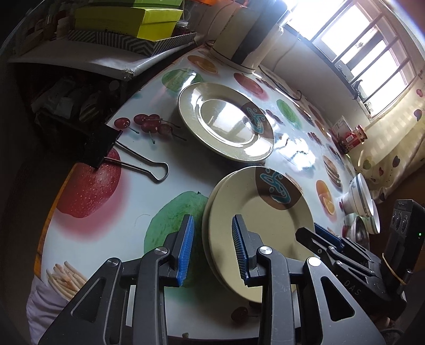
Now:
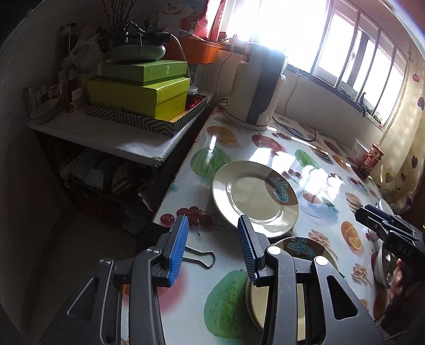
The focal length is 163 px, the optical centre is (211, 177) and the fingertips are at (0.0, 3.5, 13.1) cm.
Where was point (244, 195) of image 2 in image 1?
[215, 114]
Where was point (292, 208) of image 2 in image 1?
[267, 140]
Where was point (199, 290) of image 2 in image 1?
[142, 209]
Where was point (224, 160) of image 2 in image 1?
[198, 81]
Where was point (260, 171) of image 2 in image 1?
[236, 98]
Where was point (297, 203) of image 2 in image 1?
[273, 138]
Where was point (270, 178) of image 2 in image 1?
[246, 107]
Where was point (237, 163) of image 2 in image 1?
[212, 85]
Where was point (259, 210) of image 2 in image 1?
[229, 131]
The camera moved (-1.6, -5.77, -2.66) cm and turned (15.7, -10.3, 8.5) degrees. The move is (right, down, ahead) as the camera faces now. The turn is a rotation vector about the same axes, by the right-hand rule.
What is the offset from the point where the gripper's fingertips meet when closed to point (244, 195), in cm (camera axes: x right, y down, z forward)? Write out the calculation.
In image 1: (215, 114)
Lens distortion: too large to triangulate
Estimated depth ~ 25.2 cm
Right of the camera ~ 5.3 cm
Down from the camera ~ 2.8 cm
Offset = (right, down, depth) - fingertips = (5.3, 2.8, 25.2) - (0.0, 3.5, 13.1) = (5.3, -0.7, 12.1) cm
Between the fingers? no
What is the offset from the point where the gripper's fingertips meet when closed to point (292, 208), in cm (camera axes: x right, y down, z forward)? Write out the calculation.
In image 1: (267, 140)
Lens distortion: too large to triangulate
Estimated depth ~ 24.1 cm
Right of the camera ~ 13.3 cm
Down from the camera ~ 5.0 cm
Offset = (right, down, depth) - fingertips = (13.3, 5.0, 24.1) - (0.0, 3.5, 13.1) = (13.3, 1.5, 11.0) cm
Between the fingers? no
